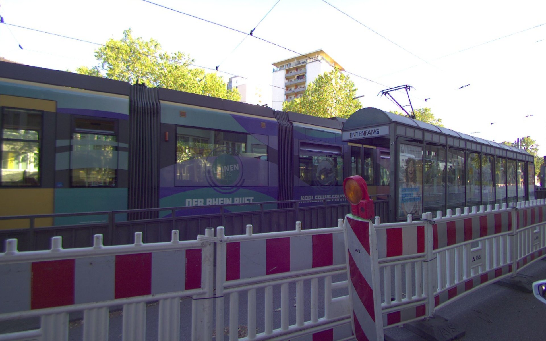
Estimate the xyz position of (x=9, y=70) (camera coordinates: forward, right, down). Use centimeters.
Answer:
(466, -442, -164)

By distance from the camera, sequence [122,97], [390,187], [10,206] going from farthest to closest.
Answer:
[390,187] → [122,97] → [10,206]

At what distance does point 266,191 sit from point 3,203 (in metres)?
4.93

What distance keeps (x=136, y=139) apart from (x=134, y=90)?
1.00 meters

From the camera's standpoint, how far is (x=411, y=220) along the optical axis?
7.23 meters

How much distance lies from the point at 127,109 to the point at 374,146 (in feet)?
25.7

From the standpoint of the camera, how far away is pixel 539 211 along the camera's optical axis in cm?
479

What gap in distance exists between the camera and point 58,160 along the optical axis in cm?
482

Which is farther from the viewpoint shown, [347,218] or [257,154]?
[257,154]

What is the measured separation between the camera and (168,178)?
5.78m

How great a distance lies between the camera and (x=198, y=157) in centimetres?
617

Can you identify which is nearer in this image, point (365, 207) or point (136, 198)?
point (136, 198)

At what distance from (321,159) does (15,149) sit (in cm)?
687

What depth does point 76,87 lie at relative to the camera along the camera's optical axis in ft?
16.5

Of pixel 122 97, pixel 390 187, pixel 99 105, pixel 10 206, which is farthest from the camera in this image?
pixel 390 187

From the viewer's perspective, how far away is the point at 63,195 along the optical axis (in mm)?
4844

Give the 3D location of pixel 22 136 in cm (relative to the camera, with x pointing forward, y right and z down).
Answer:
(457, -412, -56)

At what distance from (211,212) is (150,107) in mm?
2447

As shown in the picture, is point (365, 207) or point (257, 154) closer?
point (365, 207)

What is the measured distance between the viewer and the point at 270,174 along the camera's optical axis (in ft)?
23.9

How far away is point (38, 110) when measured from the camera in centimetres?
469

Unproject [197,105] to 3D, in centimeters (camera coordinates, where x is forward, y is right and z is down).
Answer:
(630, -175, -146)

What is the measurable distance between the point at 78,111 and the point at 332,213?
16.4 feet
